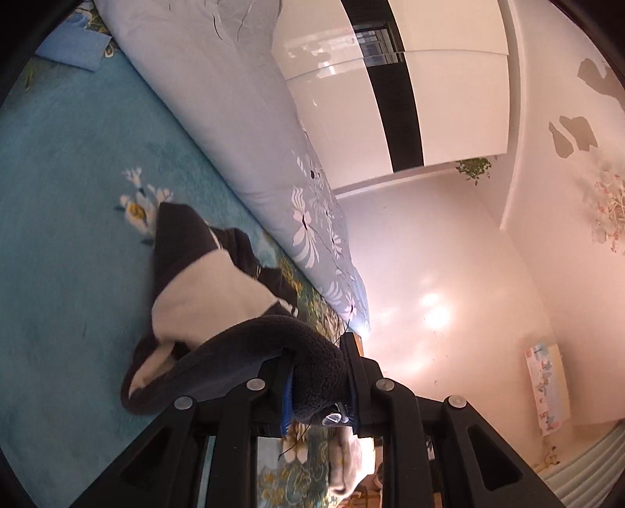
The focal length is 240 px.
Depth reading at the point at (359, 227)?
323 centimeters

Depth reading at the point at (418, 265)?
260 centimeters

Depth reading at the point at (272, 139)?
56 centimeters

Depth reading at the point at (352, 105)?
136 centimeters

